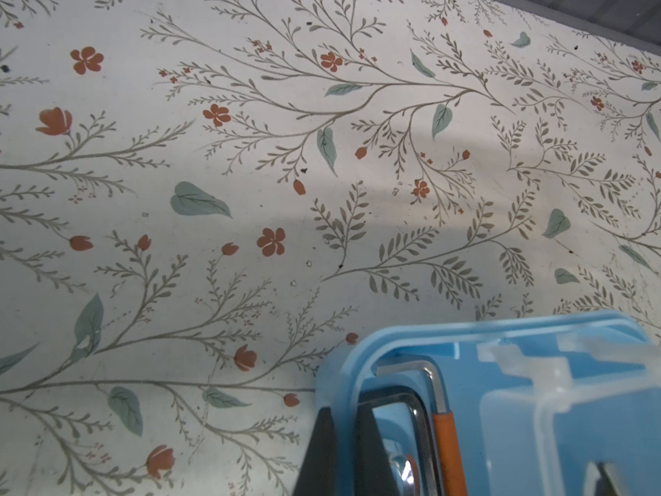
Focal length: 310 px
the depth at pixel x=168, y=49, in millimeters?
195 mm
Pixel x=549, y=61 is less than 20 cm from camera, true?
No
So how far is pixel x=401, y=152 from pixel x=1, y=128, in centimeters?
22.3 cm
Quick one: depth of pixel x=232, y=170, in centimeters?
18.5 cm
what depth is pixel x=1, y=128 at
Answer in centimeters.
16.3 cm
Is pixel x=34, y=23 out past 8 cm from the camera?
Yes
